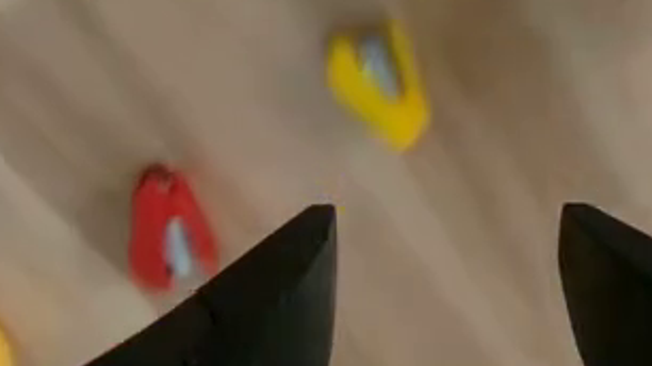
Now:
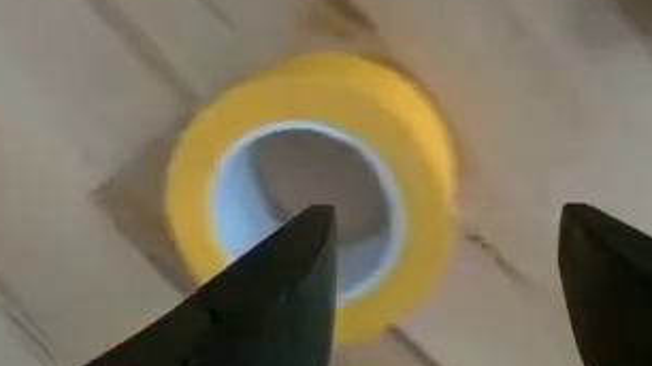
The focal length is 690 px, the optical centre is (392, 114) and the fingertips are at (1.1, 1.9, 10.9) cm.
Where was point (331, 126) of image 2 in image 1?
out of view
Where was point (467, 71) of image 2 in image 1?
[13, 297]
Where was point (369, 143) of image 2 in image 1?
out of view
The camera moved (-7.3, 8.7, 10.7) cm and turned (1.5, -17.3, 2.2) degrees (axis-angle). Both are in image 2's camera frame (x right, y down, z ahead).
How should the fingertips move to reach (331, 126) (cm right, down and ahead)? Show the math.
Match in image 1: out of view, so can't triangulate
Depth by eye ≈ 14.5 cm
Right of the camera = (x − centre x) × depth ÷ focal length = (331 − 392) × 14.5 ÷ 690 = -1.3 cm
Down from the camera = (y − centre y) × depth ÷ focal length = (126 − 114) × 14.5 ÷ 690 = 0.3 cm
From the fingertips = (right, down, depth) − fingertips = (-1.3, 0.3, 14.5) − (1.1, 1.9, 10.9) = (-2.4, -1.6, 3.6) cm
Would the fingertips close on that exact spot? no
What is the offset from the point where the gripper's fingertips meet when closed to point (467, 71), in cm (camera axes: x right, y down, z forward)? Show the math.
Match in image 1: (13, 297)
Lens distortion: small
Corrected for the turn = (13, 297) rotated by (-1.5, 17.3, -2.2) degrees = (257, 306)
Disparity in y = 306 − 71 = 235 px
Pixels from centre = 306 − 114 = 192 px
Depth = (focal length × move down − pixels from centre × move ahead) ÷ disparity = (690 × 8.7 − 192 × 10.7) ÷ 235 = (6003 − 2054.4) ÷ 235 = 3948.6 ÷ 235 = 16.8 cm
Right of the camera = (x − centre x) × depth ÷ focal length = (467 − 392) × 16.8 ÷ 690 = 1.8 cm
Down from the camera = (y − centre y) × depth ÷ focal length = (71 − 114) × 16.8 ÷ 690 = -1.0 cm
From the fingertips = (right, down, depth) − fingertips = (1.8, -1.0, 16.8) − (1.1, 1.9, 10.9) = (0.7, -2.9, 5.9) cm
Would the fingertips close on that exact spot? no
